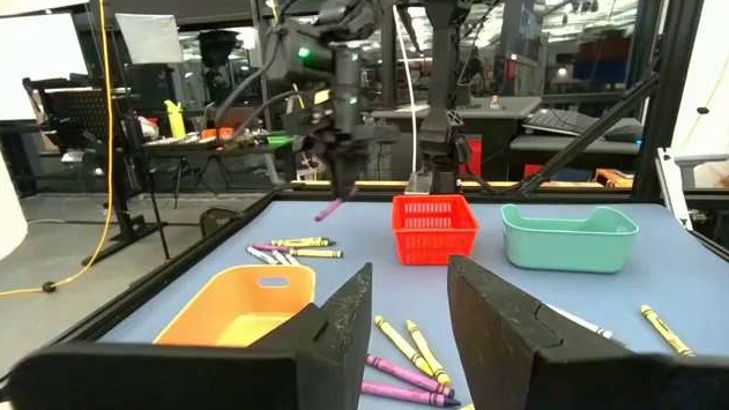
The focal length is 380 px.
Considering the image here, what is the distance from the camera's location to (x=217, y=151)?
210.6 centimetres

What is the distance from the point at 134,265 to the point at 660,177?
2771 millimetres

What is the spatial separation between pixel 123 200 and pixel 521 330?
3183mm

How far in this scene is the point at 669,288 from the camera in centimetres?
42.0

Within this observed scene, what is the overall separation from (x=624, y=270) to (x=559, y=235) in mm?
101

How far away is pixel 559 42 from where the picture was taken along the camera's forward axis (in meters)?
3.319

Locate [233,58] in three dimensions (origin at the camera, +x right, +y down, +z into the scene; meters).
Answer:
(-1.227, -1.378, 3.518)

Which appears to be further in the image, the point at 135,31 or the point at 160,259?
the point at 135,31

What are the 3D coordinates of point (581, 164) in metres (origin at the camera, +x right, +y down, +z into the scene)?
(0.549, -0.102, 0.937)

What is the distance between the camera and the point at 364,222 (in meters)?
0.663

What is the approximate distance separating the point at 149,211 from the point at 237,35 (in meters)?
1.789

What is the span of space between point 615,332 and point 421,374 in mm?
199

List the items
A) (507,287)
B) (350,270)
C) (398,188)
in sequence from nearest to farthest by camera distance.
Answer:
(507,287) → (350,270) → (398,188)

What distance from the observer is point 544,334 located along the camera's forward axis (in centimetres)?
6.2

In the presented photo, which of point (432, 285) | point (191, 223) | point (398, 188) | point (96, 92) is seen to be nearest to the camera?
point (432, 285)

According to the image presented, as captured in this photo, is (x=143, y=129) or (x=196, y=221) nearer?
(x=143, y=129)

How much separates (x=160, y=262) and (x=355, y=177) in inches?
94.83

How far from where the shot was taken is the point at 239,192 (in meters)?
3.614

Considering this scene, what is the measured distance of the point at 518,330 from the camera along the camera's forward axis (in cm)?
6.4

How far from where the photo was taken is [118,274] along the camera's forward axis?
7.721 ft

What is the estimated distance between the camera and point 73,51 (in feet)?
11.039

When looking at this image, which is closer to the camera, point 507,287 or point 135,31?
point 507,287

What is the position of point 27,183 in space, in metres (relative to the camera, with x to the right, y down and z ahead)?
(-3.495, -0.226, 3.861)
